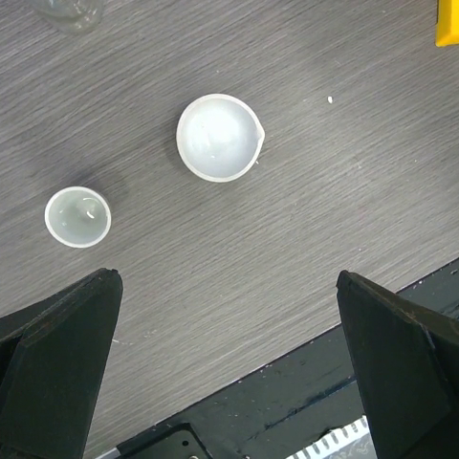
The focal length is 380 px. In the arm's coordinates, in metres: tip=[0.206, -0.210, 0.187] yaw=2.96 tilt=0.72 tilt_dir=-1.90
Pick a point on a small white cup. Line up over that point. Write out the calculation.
Small white cup: pixel (77, 214)
Going straight down, the gripper lands at: (203, 219)
Offset right in the image ≈ -0.097 m
Offset up in the image ≈ 0.008 m
Image right, in the arm's axes = (cos(yaw), sin(yaw)) = (cos(2.96), sin(2.96)) = (-0.984, 0.181)
Image up, in the arm's axes = (-sin(yaw), cos(yaw)) = (-0.181, -0.984)
Move = offset right × image right + offset up × image up = -0.097 × (-0.984, 0.181) + 0.008 × (-0.181, -0.984) = (0.094, -0.025) m
Goal = tip + move = (0.206, -0.210) + (0.094, -0.025) = (0.300, -0.235) m
Distance to move = √(0.094² + (-0.025)²) = 0.097 m
Lined up before moving (within 0.02 m)? 0.097 ≥ 0.02, so no
